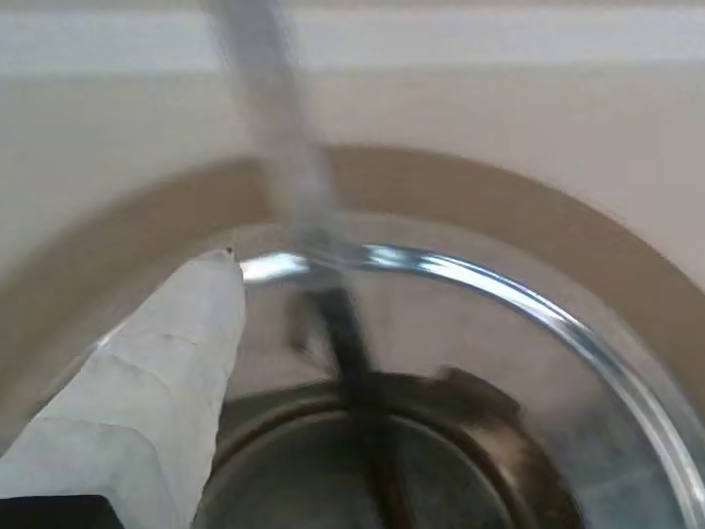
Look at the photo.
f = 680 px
Question: Between the spot near (x=616, y=443) and the thin handle near (x=284, y=154), which is at greater depth?
Answer: thin handle

Question: Is the spot near (x=387, y=527) more than 10 centimeters from where the picture was taken? (yes/no)
Answer: yes

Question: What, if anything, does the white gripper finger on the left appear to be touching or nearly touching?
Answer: Its tip appears to be at or very near a shiny, curved metallic rim.

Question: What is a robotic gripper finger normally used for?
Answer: It is normally used for grasping and holding objects.

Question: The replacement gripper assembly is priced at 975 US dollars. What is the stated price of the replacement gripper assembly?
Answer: 975 US dollars

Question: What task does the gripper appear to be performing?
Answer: Apparently handling or reaching for a round, shiny-rimmed object

Question: Give me the range from the camera to the point at (x=383, y=13). I need it in centimetres. Digits only.
Answer: 25.2

